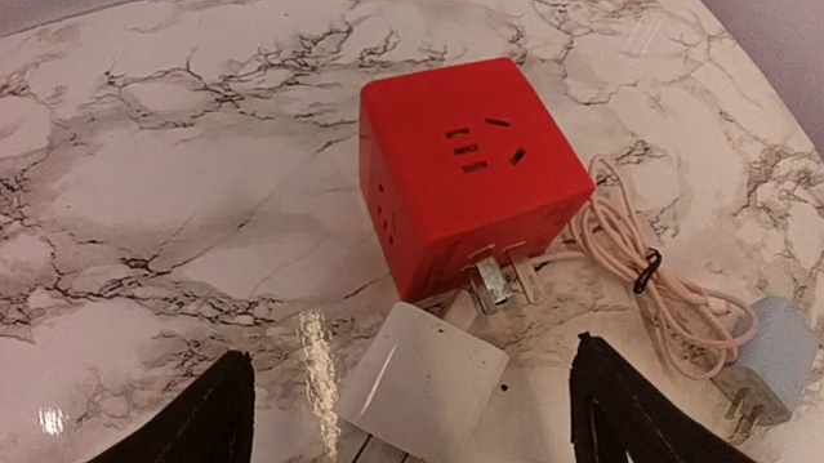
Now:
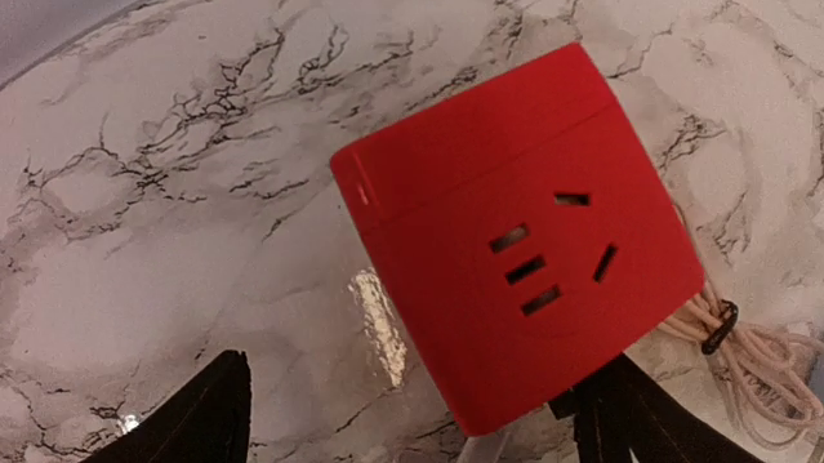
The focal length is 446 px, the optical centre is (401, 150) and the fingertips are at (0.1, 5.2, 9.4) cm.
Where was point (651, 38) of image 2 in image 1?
[620, 86]
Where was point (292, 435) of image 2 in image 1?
[305, 296]
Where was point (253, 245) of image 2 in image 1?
[306, 155]
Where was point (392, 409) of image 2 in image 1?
[392, 287]
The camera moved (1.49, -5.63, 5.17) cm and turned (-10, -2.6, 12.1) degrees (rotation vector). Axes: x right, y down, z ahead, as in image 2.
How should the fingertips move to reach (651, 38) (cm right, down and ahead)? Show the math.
In image 1: (620, 86)
Lens distortion: large, but it has little effect on this depth
With the camera's turn undone = (620, 86) rotated by (10, 2.6, -12.1) degrees = (629, -50)
Parallax in y = -50 - 38 = -88 px
Pixels from centre = -50 - 150 = -200 px
Depth = (focal length · move down - pixels from centre · move ahead) / parallax = (446 · (-5.63) - (-200) · 5.17) / (-88) = (-2510.98 - (-1034)) / (-88) = -1476.98 / (-88) = 16.8 cm
Right of the camera ≈ 10.8 cm
Down from the camera ≈ -4.9 cm
From the fingertips = (right, down, depth) - fingertips = (10.8, -4.9, 16.8) - (0.1, 5.2, 9.4) = (10.7, -10.1, 7.4) cm
Between the fingers? no
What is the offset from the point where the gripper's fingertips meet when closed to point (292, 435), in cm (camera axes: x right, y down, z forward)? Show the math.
In image 1: (305, 296)
Lens distortion: too large to triangulate
Depth ≈ 11.5 cm
Right of the camera ≈ -3.4 cm
Down from the camera ≈ 8.8 cm
From the fingertips = (right, down, depth) - fingertips = (-3.4, 8.8, 11.5) - (0.1, 5.2, 9.4) = (-3.5, 3.6, 2.1) cm
Between the fingers? no
